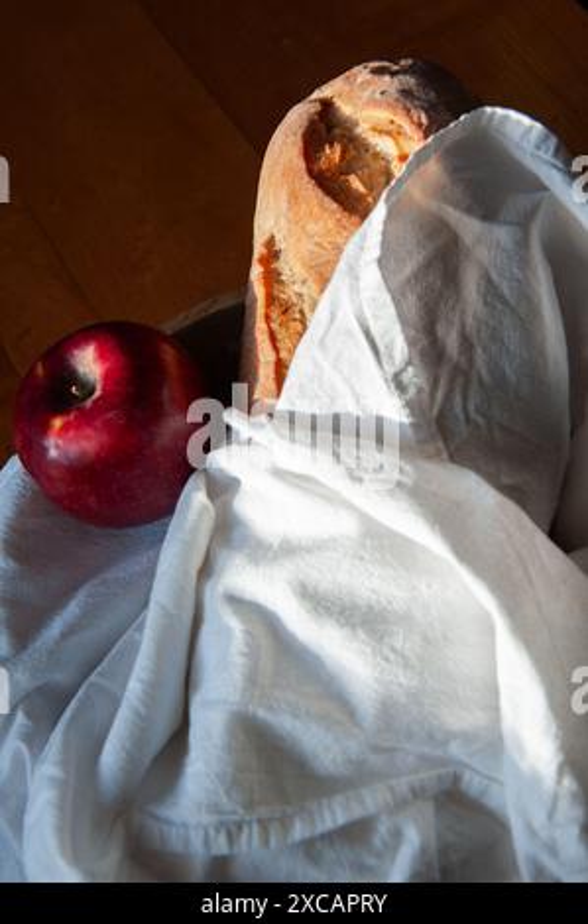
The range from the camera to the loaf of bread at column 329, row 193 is 63.4 cm.
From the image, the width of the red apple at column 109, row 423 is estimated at 7.9 cm.
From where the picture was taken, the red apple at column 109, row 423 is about 62.5 cm away.
